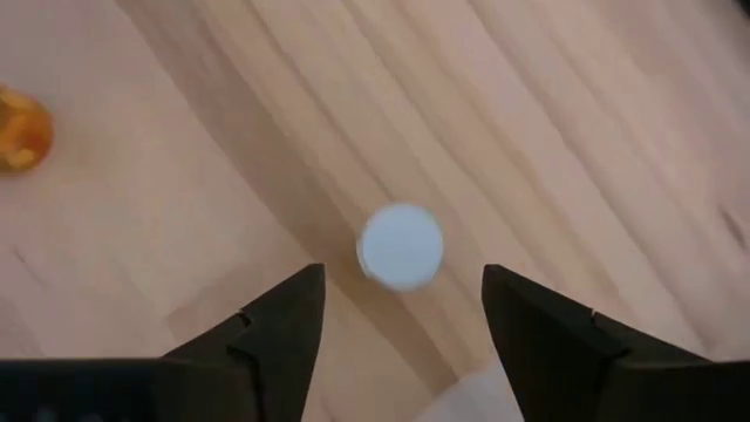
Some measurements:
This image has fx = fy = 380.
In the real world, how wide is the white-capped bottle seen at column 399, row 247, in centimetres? 2.7 centimetres
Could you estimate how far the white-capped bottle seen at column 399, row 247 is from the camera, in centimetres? 11.7 centimetres
